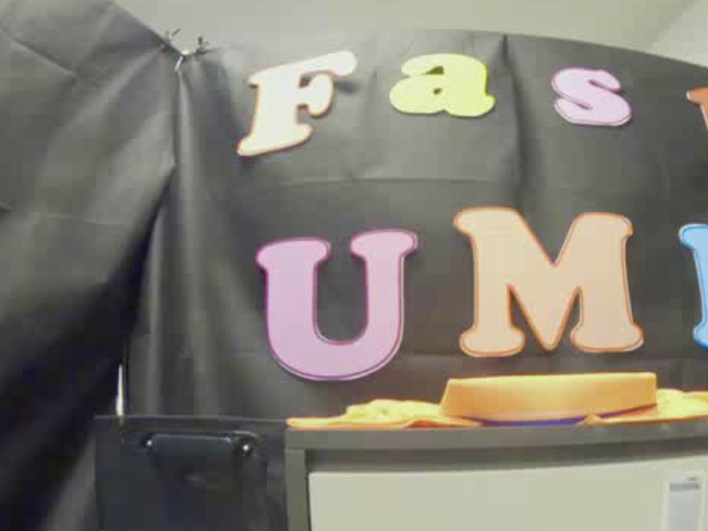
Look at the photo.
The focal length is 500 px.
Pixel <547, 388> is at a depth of 30.7 centimetres.
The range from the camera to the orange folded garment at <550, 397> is 30.3 centimetres.
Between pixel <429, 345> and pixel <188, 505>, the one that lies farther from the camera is pixel <429, 345>.
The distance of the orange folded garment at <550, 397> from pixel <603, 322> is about 54.1 centimetres.
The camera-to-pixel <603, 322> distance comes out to 76.2 centimetres.
